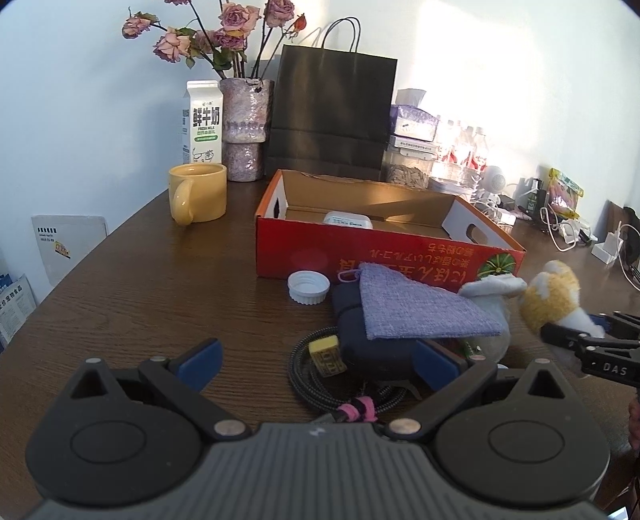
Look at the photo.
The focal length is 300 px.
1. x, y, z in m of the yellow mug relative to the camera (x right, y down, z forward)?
[-0.176, -0.111, 0.406]
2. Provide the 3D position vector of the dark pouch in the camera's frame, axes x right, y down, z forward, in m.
[0.026, 0.052, 0.176]
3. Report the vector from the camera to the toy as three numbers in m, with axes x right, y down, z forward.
[0.212, 0.027, 0.212]
